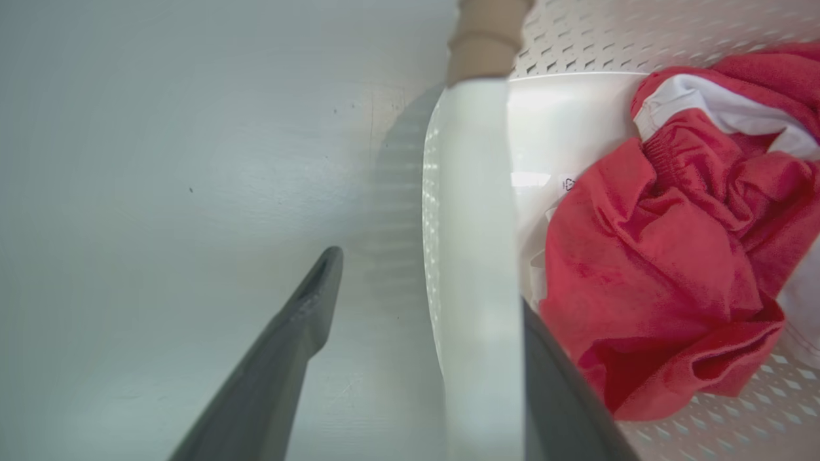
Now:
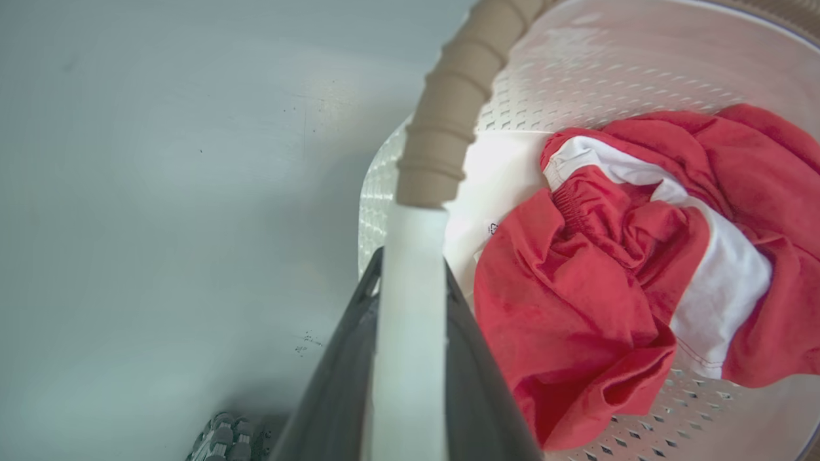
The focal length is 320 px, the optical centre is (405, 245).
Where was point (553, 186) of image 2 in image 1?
moved
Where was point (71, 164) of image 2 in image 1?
[109, 246]
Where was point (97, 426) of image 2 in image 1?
out of view
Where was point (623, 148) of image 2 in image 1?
moved
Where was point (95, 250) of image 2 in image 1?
[135, 363]
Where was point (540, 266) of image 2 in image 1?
moved
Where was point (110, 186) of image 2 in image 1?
[158, 277]
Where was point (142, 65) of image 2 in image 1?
[209, 104]
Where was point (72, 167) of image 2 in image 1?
[111, 250]
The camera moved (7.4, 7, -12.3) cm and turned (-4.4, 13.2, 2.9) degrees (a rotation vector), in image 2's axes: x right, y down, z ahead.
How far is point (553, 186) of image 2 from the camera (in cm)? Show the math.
In image 1: it moved, so can't triangulate
Depth by eye ≈ 20.0 cm
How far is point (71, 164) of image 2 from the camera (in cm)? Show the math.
In image 1: (109, 246)
Lens distortion: too large to triangulate
Depth by eye ≈ 26.7 cm
